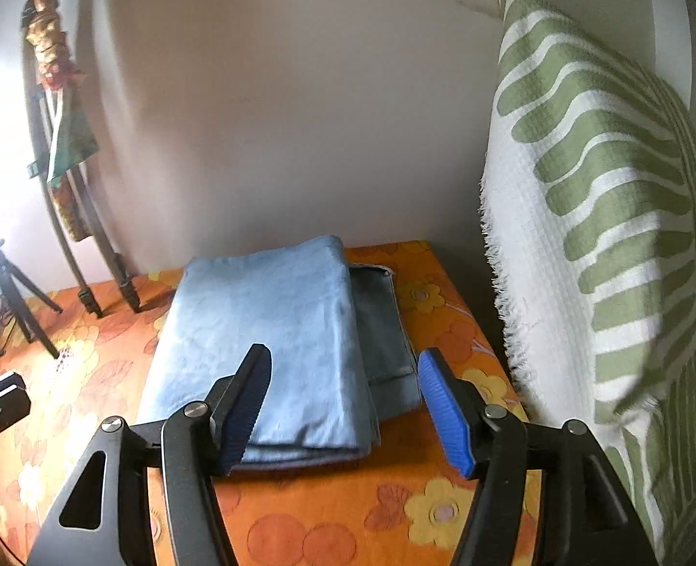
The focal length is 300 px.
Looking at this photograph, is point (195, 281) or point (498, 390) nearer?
point (498, 390)

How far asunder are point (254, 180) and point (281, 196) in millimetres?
43

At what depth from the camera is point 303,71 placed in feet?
0.943

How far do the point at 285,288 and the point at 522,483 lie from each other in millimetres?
299

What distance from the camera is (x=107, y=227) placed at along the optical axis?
1.178 ft

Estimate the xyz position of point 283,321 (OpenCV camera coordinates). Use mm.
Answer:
(-65, 38, 292)

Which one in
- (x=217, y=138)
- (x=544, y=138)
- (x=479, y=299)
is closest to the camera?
(x=544, y=138)

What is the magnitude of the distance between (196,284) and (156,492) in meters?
0.251

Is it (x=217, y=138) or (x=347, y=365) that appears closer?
(x=347, y=365)

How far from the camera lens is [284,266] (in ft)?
1.136

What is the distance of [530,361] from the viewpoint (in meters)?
0.277

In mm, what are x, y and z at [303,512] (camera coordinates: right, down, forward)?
(-35, 185, 187)

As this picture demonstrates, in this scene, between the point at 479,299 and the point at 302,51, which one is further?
the point at 479,299

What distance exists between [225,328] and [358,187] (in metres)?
0.254

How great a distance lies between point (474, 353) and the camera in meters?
0.309

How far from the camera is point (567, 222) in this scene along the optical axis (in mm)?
241

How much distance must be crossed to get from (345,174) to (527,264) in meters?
0.256

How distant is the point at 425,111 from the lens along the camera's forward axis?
1.099ft

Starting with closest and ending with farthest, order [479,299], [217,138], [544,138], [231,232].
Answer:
[544,138] < [217,138] < [231,232] < [479,299]

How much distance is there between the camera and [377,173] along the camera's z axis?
0.389 metres

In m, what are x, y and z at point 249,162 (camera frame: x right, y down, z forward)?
(-0.128, -0.156, 0.353)

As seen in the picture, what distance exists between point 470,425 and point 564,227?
10.84 inches

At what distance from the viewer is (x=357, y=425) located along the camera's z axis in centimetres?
20.5
